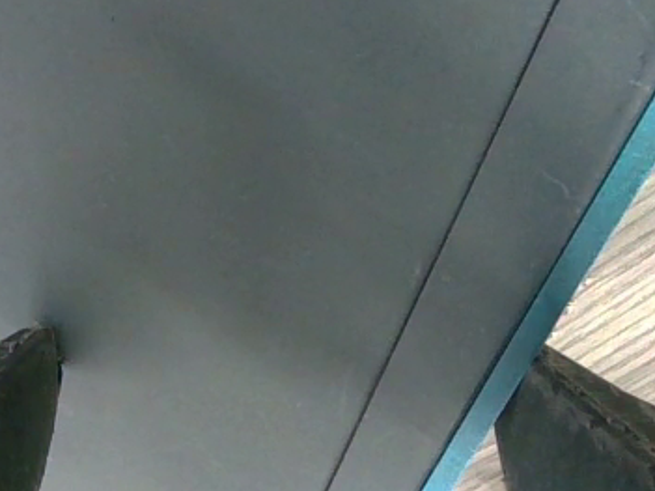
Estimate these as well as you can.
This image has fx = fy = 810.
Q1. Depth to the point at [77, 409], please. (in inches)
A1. 6.1 inches

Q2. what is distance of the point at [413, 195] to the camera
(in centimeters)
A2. 11.5 centimeters

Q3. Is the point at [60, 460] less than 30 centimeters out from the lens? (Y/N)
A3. Y

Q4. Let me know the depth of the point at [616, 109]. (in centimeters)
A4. 10.3 centimeters

